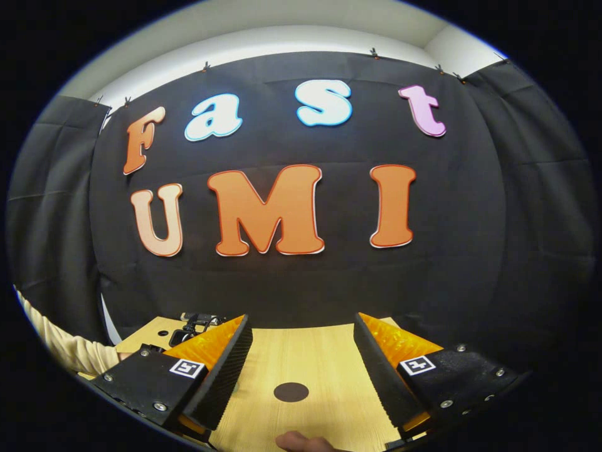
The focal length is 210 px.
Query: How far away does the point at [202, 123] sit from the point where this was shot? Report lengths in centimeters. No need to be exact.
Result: 59 cm.
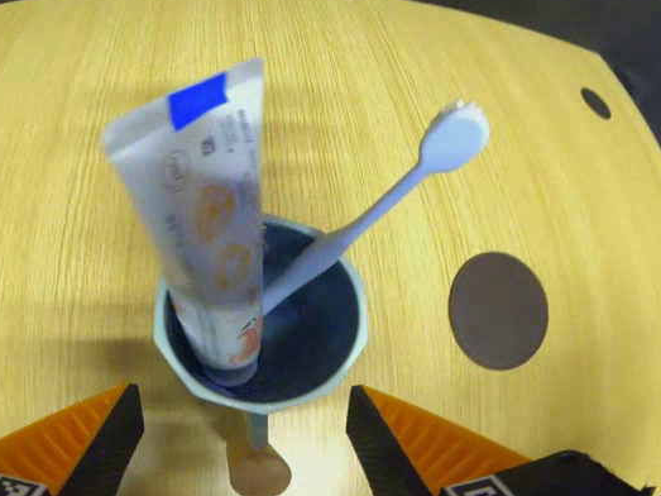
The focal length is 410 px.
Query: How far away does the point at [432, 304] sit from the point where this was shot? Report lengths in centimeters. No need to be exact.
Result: 28 cm.
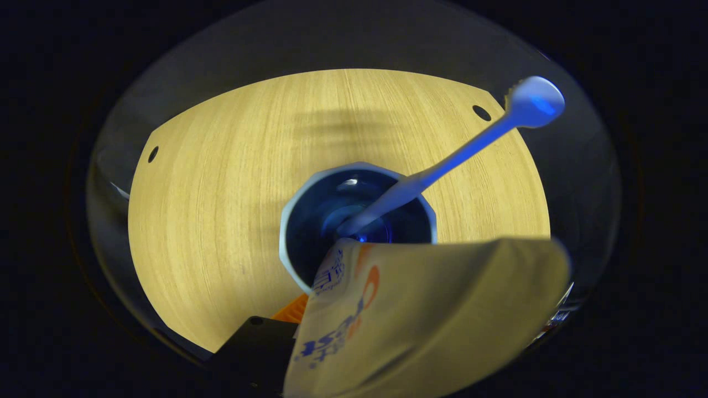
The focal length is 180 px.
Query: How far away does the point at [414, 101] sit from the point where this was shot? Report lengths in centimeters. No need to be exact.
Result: 19 cm.
